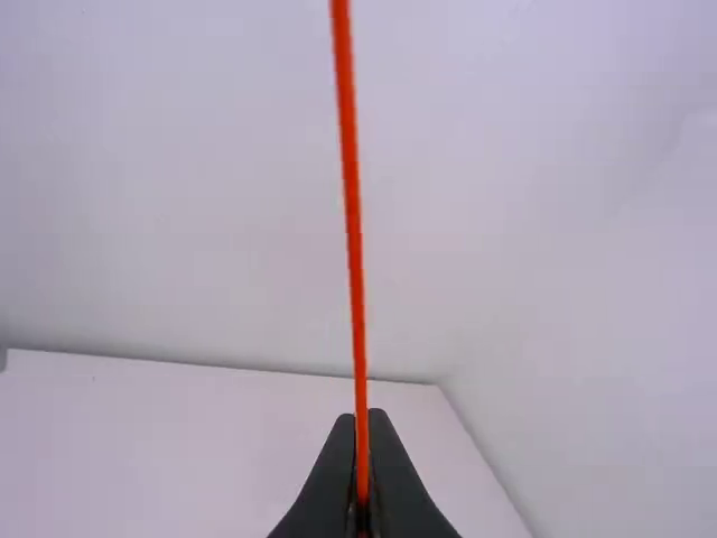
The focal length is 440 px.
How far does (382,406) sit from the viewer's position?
78.6 centimetres

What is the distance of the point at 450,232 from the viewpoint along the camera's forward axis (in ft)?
2.184

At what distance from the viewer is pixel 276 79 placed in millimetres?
413

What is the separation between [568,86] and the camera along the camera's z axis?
1.895 feet

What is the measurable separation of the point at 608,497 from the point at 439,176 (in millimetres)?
584

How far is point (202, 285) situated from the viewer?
20.78 inches

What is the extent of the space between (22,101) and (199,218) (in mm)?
176

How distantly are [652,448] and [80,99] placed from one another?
0.858 metres

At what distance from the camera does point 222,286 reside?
54.2cm

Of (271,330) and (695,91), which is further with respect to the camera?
(695,91)

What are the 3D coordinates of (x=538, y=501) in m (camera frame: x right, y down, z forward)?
(0.318, 0.405, 0.777)

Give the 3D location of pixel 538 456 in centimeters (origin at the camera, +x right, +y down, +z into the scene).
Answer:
(32.4, 33.1, 79.2)

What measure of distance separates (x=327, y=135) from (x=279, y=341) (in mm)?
321

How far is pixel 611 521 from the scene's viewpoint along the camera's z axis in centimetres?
69.4

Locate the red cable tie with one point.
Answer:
(351, 223)

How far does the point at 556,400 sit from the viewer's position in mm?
788

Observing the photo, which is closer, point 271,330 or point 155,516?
point 155,516

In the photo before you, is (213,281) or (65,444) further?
(213,281)
